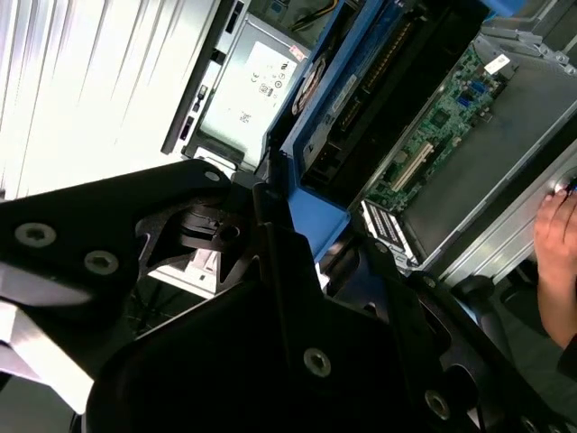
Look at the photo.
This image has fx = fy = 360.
Measured from the camera, the closer of the spot at pixel (24, 217) and the spot at pixel (536, 323) is the spot at pixel (24, 217).
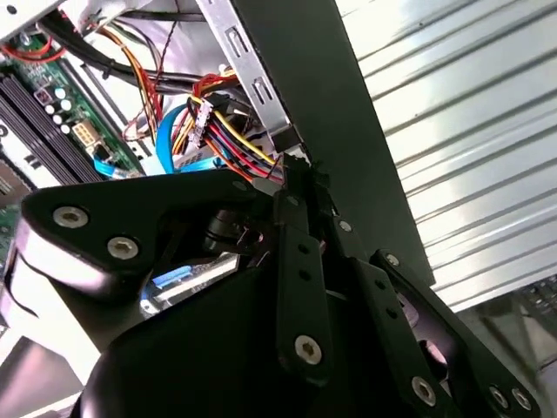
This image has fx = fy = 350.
Measured from the camera, the closer of the spot at pixel (485, 131) and the spot at pixel (177, 223) is the spot at pixel (177, 223).
